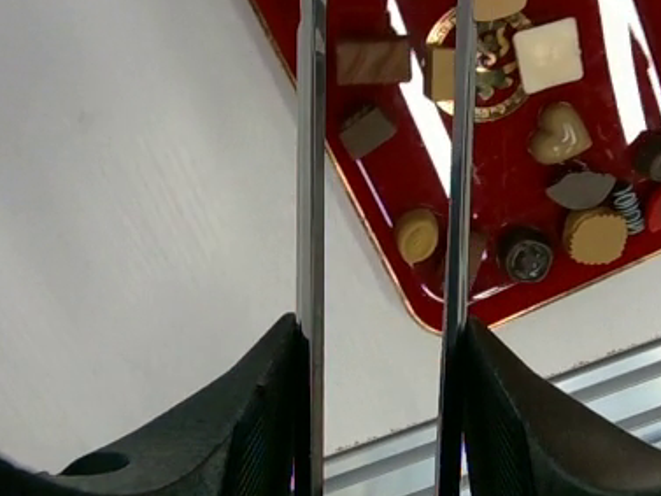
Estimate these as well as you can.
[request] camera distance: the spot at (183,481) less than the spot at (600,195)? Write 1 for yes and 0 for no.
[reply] 1
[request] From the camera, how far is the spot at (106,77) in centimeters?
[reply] 32.1cm.
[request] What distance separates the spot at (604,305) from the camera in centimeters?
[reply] 35.8cm.
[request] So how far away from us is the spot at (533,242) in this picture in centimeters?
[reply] 32.8cm.
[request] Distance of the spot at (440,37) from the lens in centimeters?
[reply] 30.9cm.
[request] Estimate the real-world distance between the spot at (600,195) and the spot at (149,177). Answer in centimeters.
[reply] 21.6cm.
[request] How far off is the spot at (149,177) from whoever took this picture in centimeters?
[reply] 33.7cm.
